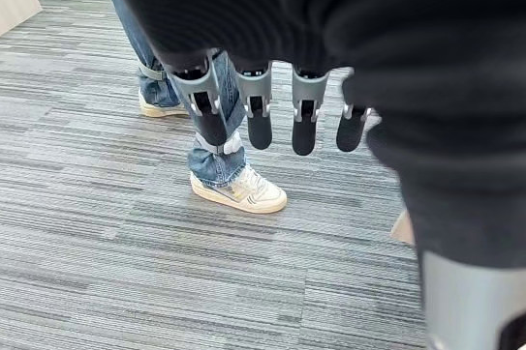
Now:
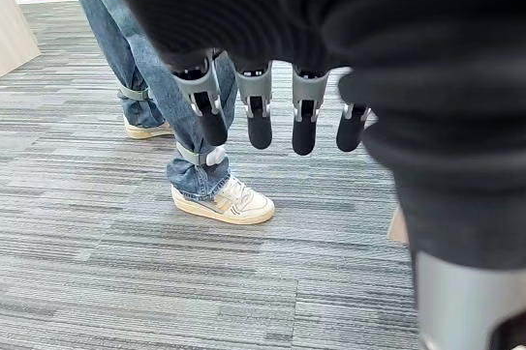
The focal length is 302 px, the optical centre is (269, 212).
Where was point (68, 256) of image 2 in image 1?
[95, 234]
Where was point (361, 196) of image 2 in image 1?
[367, 193]
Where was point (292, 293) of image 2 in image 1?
[301, 280]
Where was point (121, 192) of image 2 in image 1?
[140, 173]
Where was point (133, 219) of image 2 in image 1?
[153, 201]
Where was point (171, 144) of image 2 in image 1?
[186, 125]
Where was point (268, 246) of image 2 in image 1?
[281, 235]
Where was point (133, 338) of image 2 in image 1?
[161, 313]
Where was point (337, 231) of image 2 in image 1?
[344, 225]
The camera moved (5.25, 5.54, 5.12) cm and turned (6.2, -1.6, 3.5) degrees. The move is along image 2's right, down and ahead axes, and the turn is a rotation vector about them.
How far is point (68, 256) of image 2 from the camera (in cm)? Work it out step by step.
Same point in image 1: (95, 234)
Lens distortion: small
With the camera's turn undone = (95, 234) rotated by (-6.2, 1.6, -3.5) degrees = (106, 277)
Parallax in x = 106 − 68 = 38 px
Pixels from centre = 106 − 269 = -163 px
Depth = (focal length × move right − pixels from centre × move ahead) / parallax = (302 × 5.25 − (-163) × 5.12) / 38 = (1585.5 − (-834.56)) / 38 = 2420.06 / 38 = 63.7 cm
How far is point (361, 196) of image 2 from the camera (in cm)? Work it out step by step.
Same point in image 1: (367, 193)
Lens distortion: small
With the camera's turn undone = (367, 193) rotated by (-6.2, 1.6, -3.5) degrees = (376, 219)
Parallax in y = 219 − 196 = 23 px
Pixels from centre = 219 − 212 = 7 px
Depth = (focal length × move down − pixels from centre × move ahead) / parallax = (302 × 5.54 − 7 × 5.12) / 23 = (1673.08 − 35.84) / 23 = 1637.24 / 23 = 71.2 cm
